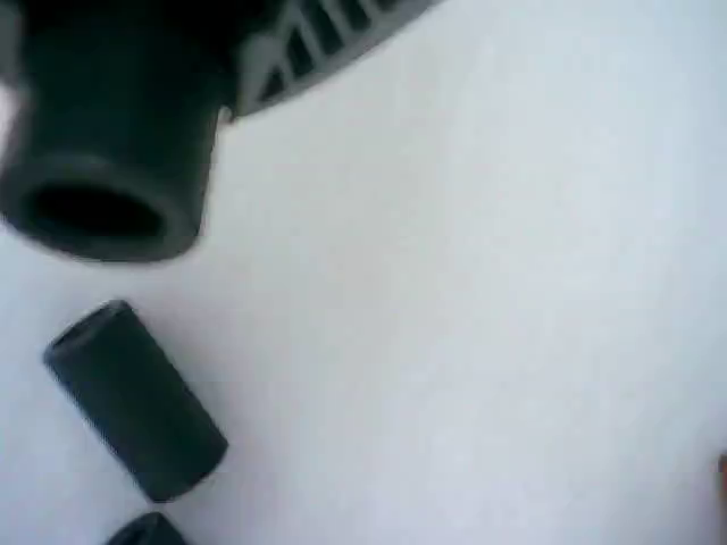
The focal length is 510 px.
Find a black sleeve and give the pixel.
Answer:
[107,153]

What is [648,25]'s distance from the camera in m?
0.23

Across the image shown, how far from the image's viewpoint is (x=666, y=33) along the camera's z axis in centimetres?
23.4
